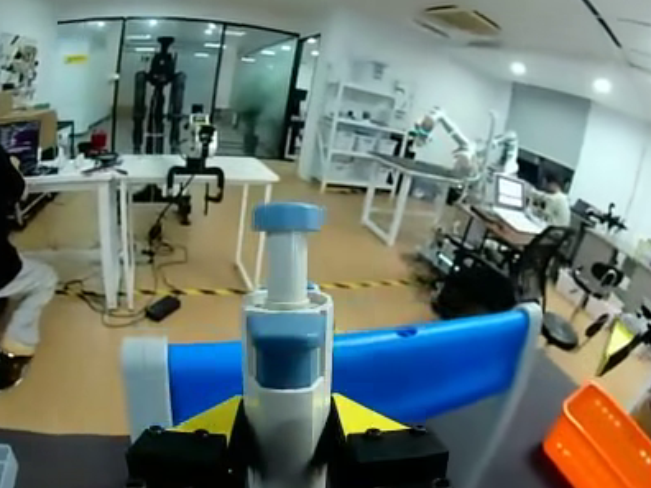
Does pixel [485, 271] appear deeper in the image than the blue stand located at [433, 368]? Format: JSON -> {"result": true}
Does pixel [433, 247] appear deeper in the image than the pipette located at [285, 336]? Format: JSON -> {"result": true}
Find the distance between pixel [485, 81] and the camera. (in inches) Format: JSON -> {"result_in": 200.4}
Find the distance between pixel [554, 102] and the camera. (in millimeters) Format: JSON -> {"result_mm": 4551}
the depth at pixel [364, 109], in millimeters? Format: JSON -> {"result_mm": 4552}
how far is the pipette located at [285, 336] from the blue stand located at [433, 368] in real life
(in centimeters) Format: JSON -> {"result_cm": 15.5}
